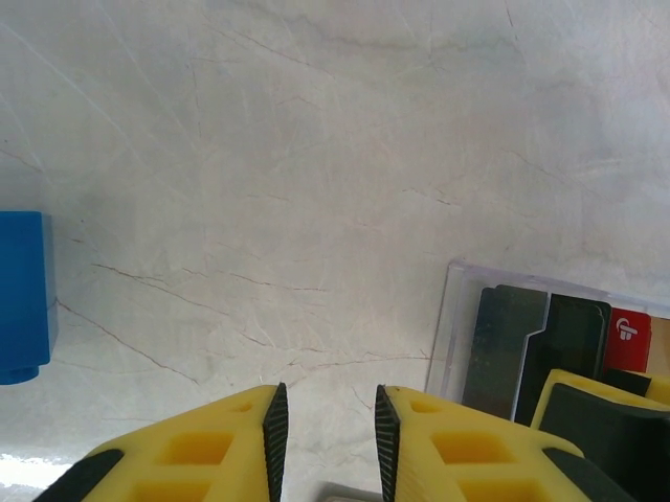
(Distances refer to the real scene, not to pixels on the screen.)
1. What's the length of the vector from point (x=462, y=94) to point (x=23, y=86)? Reply in plain English.
My estimate is 187 mm.
2. depth of point (x=132, y=31)
Reply in plain English.
I'd estimate 135 mm.
3. How far does the camera sit from point (x=23, y=86)? Reply in plain English.
Close to 122 mm.
